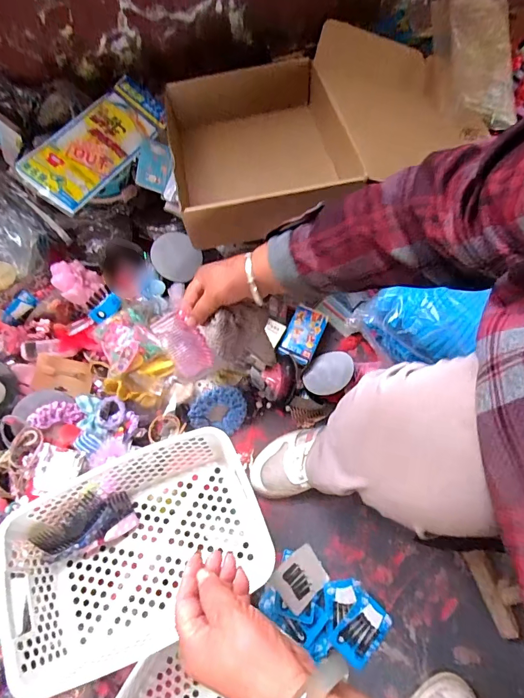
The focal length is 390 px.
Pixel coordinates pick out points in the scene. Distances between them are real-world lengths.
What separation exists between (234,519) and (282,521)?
0.139 metres

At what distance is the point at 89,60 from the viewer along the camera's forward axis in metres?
0.865

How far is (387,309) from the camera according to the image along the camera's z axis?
0.632 meters

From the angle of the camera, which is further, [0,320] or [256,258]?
[0,320]

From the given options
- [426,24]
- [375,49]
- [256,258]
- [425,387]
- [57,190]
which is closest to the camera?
[425,387]

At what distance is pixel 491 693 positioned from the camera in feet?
1.891

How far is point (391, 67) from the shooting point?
781mm

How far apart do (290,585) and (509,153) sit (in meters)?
0.607

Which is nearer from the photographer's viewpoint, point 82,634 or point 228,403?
point 82,634

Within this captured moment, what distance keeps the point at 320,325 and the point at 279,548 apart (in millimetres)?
387

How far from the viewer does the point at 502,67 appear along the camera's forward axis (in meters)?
0.800

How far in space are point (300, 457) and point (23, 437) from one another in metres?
0.424

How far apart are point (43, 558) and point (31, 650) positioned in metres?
0.102

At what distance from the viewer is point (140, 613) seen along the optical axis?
0.496 meters

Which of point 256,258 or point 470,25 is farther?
point 470,25

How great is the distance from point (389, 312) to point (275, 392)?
0.783 feet

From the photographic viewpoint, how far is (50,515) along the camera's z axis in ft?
1.677

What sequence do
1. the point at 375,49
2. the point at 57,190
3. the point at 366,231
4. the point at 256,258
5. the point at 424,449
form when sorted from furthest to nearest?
the point at 375,49 > the point at 57,190 > the point at 256,258 > the point at 366,231 > the point at 424,449

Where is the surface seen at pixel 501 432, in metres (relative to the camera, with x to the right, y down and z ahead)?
(0.127, 0.045, 0.209)

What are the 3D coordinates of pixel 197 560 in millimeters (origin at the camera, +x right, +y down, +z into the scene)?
(-57, 187, 346)

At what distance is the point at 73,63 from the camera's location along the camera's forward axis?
86.0cm

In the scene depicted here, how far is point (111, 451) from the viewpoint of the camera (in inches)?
22.81

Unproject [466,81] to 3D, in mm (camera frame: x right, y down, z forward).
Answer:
(379, -496, 729)
